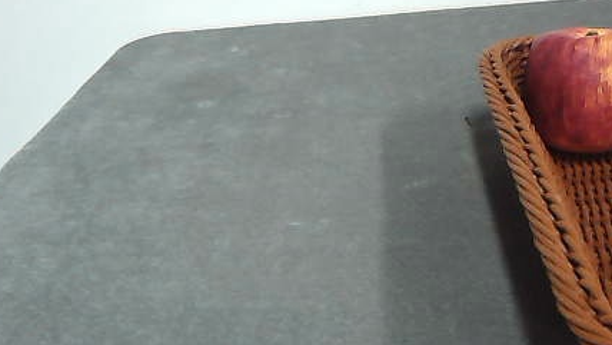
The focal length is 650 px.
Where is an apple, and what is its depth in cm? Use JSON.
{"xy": [589, 78], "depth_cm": 34.4}
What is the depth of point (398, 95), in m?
0.515
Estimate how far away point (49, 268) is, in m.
0.366
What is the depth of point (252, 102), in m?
0.540
